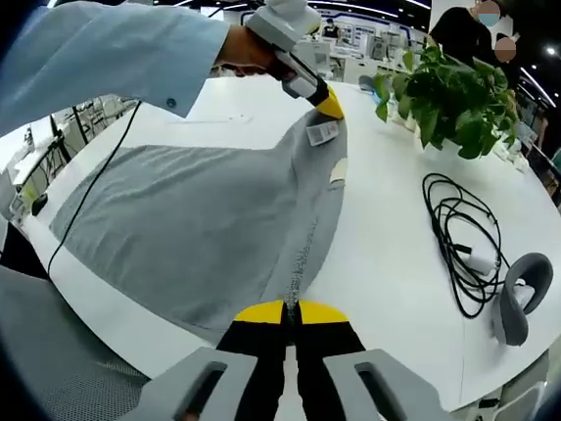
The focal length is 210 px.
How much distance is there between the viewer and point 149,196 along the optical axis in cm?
32.9

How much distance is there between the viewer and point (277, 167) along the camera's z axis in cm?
37.4

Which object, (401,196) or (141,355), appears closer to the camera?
(141,355)

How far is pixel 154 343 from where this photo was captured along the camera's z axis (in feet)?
0.57

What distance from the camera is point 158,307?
203mm

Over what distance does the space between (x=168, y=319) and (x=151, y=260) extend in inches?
3.62

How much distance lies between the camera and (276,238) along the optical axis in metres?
0.27

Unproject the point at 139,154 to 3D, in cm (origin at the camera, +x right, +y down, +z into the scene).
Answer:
(-36.4, -14.4, 42.8)

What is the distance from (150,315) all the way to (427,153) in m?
0.67

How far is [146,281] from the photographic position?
0.737 feet

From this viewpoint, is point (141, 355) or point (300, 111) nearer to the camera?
point (141, 355)

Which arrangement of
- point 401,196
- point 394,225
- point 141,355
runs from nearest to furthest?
1. point 141,355
2. point 394,225
3. point 401,196

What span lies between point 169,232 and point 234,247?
10.8 cm

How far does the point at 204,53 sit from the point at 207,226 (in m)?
0.23

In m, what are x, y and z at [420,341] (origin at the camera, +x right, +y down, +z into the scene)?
(0.168, 0.159, 0.170)

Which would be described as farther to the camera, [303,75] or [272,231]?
[272,231]

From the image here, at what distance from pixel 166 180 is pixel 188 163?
0.203ft

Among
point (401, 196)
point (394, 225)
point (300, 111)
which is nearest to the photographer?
point (394, 225)

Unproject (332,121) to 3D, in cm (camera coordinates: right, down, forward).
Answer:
(7.3, -12.7, 27.0)

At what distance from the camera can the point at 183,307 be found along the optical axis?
0.680 feet

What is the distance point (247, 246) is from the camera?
0.875ft

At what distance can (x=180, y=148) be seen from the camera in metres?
0.43

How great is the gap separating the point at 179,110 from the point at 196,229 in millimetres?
170
